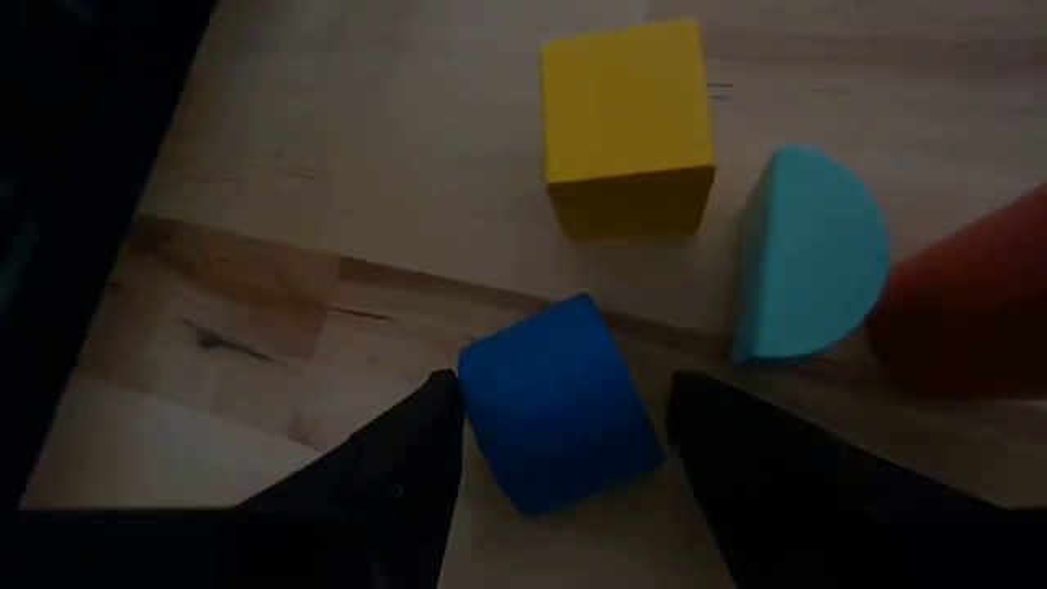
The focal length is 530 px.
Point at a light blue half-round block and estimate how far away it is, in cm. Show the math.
Pixel: (805, 247)
Edges: (807, 355), (820, 151)
Apparent size = sqrt((820 - 807)**2 + (355 - 151)**2) = 204 px
True size ~ 3.2 cm
Distance = focal length * true size / apparent size = 530 * 3.2 / 204 = 8.3 cm
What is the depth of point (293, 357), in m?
0.128
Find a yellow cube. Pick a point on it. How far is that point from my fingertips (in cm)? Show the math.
Where the fingertips would meet: pixel (576, 393), depth ~ 11.0 cm
Yellow cube: pixel (630, 120), depth ~ 8.7 cm
Ahead = object depth - fingertip depth = 8.7 - 11.0 = -2.3 cm
Right of the fingertips ~ 0.7 cm
Down from the fingertips ~ -4.9 cm
Total distance = sqrt(ahead**2 + right**2 + down**2) = sqrt((-2.3)**2 + 0.7**2 + (-4.9)**2) = 5.5 cm
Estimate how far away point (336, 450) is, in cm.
6.8
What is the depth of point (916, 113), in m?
0.107
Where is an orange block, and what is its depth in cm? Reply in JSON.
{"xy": [969, 303], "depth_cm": 7.2}
